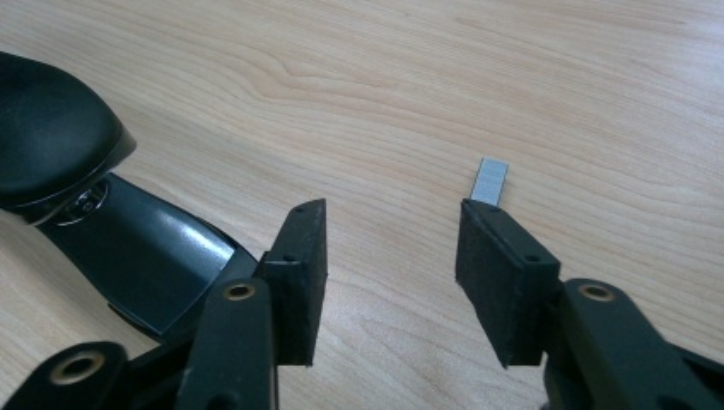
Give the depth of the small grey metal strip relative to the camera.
17.2 cm
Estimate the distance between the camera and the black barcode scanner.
15.4 cm
